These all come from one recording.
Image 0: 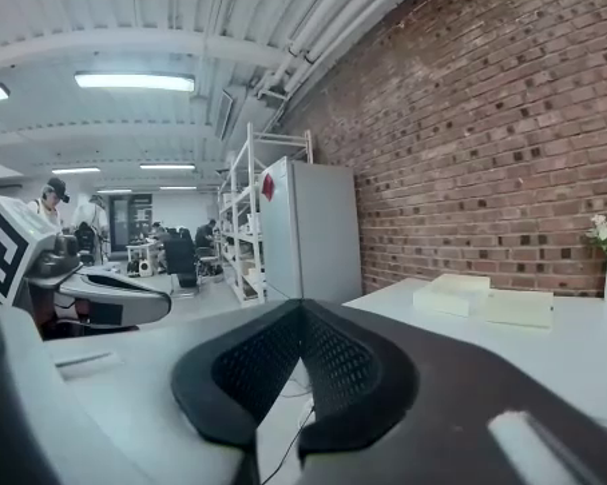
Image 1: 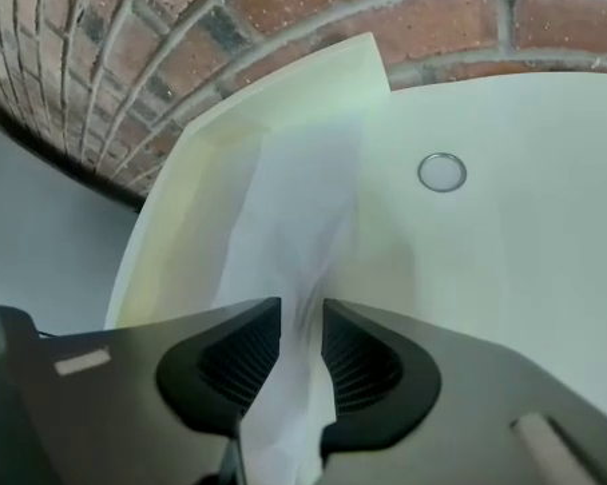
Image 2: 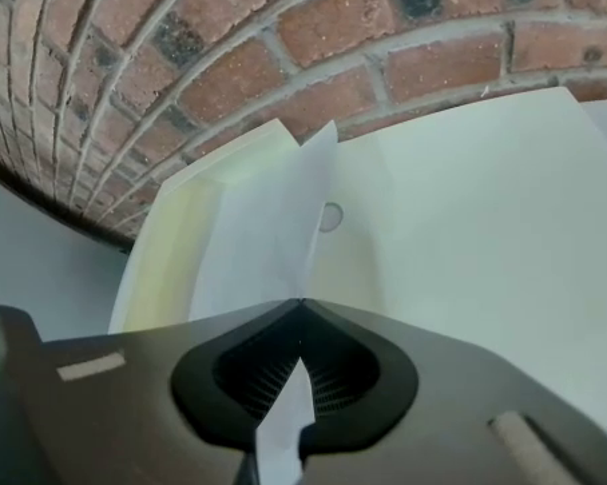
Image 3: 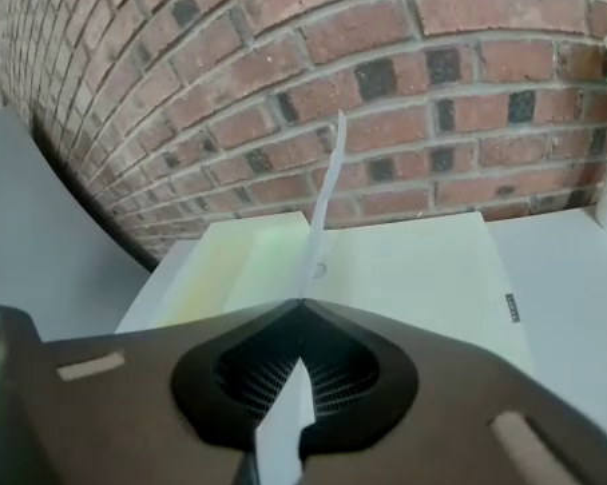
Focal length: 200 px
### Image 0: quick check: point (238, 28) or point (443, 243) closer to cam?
point (443, 243)

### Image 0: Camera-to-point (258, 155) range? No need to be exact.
1893 mm

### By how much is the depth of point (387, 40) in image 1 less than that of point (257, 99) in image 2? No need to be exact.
62 mm

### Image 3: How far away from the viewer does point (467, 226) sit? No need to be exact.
267 mm

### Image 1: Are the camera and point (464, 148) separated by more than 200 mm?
no

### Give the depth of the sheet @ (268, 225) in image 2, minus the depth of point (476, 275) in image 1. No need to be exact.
119 mm

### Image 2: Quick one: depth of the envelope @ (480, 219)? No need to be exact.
111 mm

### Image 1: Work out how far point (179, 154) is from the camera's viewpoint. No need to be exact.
198 mm

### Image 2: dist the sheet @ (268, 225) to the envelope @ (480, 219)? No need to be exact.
181 mm

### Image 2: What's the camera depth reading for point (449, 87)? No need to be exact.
120 mm

